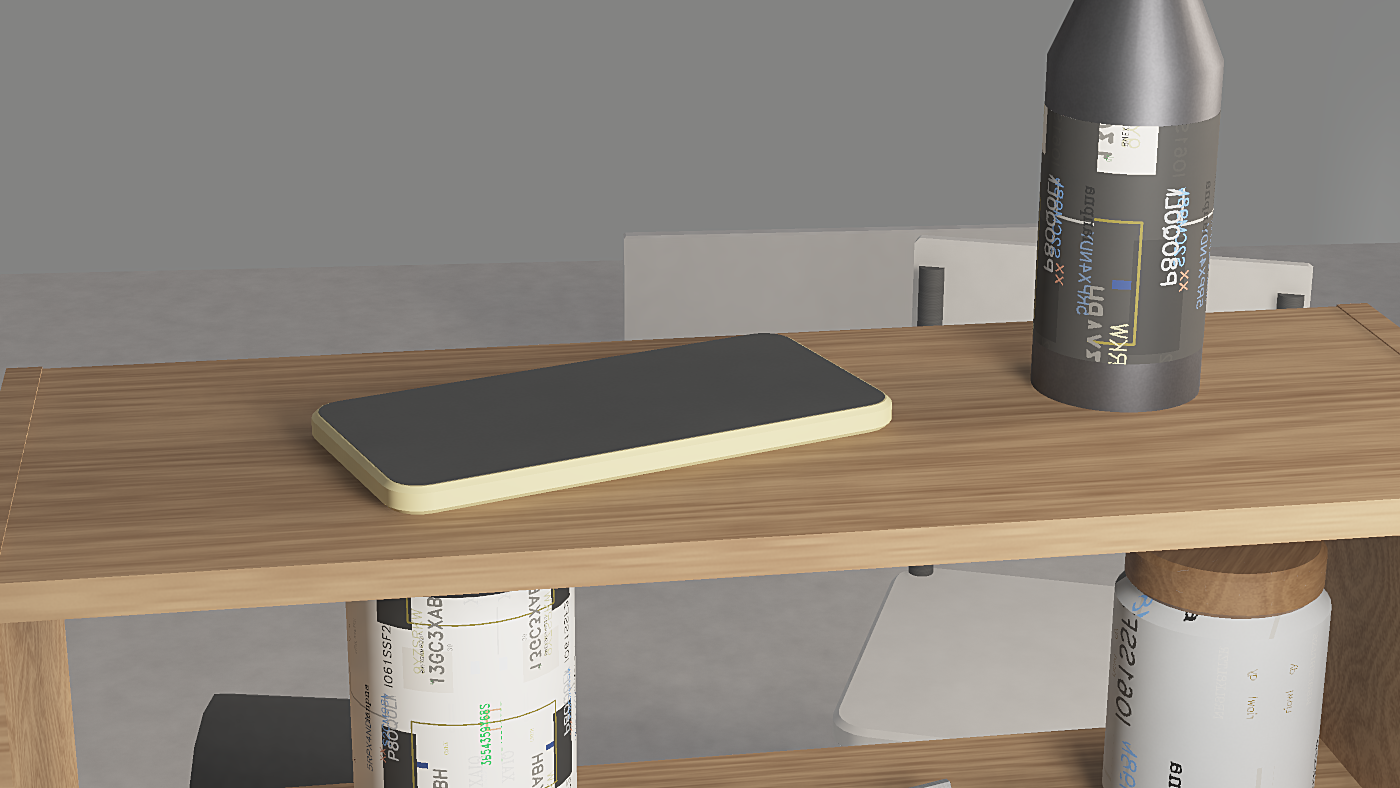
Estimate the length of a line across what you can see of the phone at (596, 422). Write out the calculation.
Physical size ≈ 15.7 cm
Endpoints: (342, 464), (861, 379)
Apparent size = √((861 − 342)² + (464 − 379)²) = 526 px
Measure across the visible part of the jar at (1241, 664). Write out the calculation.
Physical size ≈ 6.6 cm
Endpoints: (1110, 664), (1325, 664)
Apparent size = 1325 − 1110 = 215 px
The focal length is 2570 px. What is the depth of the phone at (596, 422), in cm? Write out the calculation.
Depth = focal length × physical size ÷ apparent size = 2570 × 15.7 ÷ 526 = 76.7 cm
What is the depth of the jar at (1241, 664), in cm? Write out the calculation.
Depth = focal length × physical size ÷ apparent size = 2570 × 6.6 ÷ 215 = 78.9 cm
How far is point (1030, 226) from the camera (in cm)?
447.8
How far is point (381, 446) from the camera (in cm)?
70.5
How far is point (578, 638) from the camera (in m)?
3.81
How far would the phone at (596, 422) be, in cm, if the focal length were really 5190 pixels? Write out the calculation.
Depth = focal length × physical size ÷ apparent size = 5190 × 15.7 ÷ 526 = 154.9 cm
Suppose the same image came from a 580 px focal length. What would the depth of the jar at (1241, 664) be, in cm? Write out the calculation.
Depth = focal length × physical size ÷ apparent size = 580 × 6.6 ÷ 215 = 17.8 cm
